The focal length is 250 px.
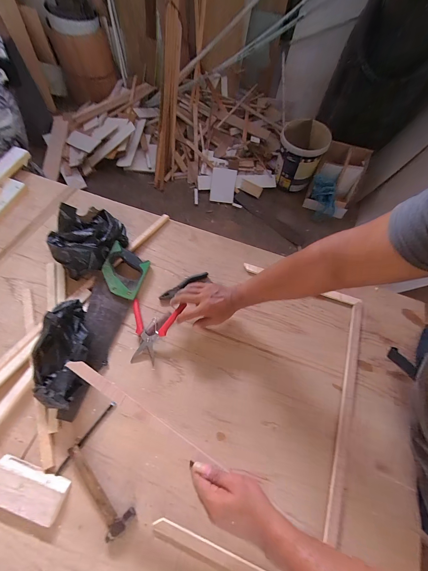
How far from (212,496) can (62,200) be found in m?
0.836

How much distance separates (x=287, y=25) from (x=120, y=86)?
1.195 metres

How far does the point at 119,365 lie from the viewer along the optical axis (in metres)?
0.592

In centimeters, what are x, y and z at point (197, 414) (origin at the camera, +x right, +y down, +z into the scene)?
(-3.8, 29.3, 55.8)

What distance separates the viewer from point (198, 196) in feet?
5.512

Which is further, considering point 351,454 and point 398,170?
point 398,170

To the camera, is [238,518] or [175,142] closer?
[238,518]

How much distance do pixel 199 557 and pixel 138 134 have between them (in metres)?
2.043

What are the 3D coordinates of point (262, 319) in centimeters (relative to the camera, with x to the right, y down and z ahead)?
(12.7, 8.9, 65.0)

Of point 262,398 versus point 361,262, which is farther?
point 262,398

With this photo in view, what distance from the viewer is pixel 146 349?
606mm

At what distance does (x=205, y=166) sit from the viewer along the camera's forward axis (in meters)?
1.686

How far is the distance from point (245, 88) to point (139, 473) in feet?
7.579

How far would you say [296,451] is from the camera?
53.2cm

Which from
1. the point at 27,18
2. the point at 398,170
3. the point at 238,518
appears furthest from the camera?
the point at 27,18

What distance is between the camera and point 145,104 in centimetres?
175.3

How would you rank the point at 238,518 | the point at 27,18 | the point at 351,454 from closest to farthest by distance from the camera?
1. the point at 238,518
2. the point at 351,454
3. the point at 27,18

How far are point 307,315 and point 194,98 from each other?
70.15 inches

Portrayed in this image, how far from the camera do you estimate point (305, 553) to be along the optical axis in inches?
12.25

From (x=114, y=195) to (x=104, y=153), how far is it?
26.0cm

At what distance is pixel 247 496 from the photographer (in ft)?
1.202

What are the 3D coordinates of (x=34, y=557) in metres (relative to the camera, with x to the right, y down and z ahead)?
(-0.327, 0.494, 0.448)

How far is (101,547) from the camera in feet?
1.509
